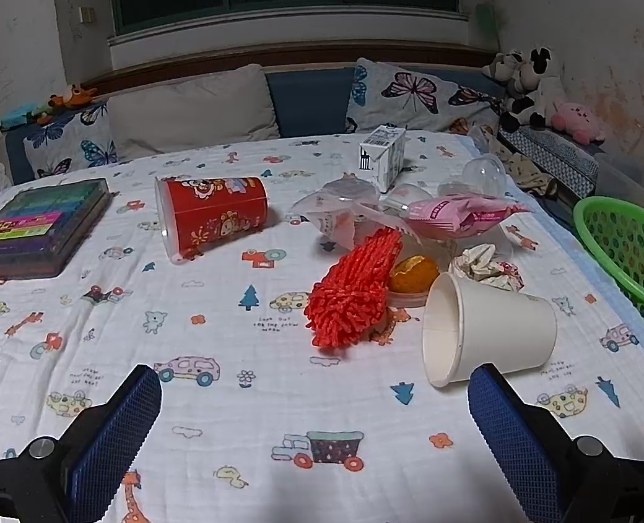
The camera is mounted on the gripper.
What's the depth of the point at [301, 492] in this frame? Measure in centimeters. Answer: 19.1 cm.
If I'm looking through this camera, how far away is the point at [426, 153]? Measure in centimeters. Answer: 62.0 cm.
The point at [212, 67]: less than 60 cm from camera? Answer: No.
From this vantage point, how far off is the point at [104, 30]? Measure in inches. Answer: 62.0 in.
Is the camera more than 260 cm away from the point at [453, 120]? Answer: No.
